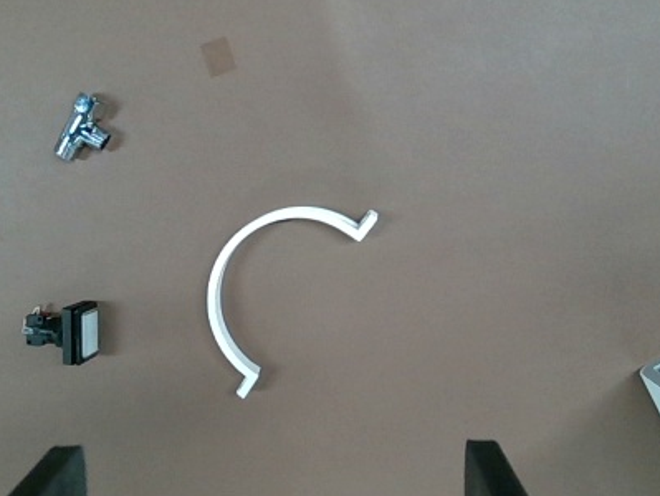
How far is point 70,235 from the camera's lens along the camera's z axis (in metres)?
0.56

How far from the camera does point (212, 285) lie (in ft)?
1.83

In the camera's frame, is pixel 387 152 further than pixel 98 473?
No

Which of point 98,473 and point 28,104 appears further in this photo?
point 98,473

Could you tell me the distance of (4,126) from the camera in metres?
0.55

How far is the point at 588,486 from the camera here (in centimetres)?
60.0

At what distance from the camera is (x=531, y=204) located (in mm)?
564

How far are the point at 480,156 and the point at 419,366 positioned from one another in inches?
7.66

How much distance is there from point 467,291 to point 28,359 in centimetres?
40.0

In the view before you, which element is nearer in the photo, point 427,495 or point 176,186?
point 176,186

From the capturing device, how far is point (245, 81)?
1.795ft

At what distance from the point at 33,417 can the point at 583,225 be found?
1.721ft

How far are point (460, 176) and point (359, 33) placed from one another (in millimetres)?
151

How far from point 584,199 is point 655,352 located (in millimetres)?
155

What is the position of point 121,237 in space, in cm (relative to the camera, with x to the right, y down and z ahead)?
(-18.5, -1.0, 56.5)

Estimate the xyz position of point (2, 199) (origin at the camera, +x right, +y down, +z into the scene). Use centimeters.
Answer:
(-29.1, -4.3, 56.0)

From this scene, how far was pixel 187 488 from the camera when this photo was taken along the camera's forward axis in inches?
23.54

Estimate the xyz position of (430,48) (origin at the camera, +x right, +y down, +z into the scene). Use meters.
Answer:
(0.087, -0.172, 0.545)

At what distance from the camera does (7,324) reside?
22.69 inches

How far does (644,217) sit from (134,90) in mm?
461

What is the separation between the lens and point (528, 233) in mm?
568
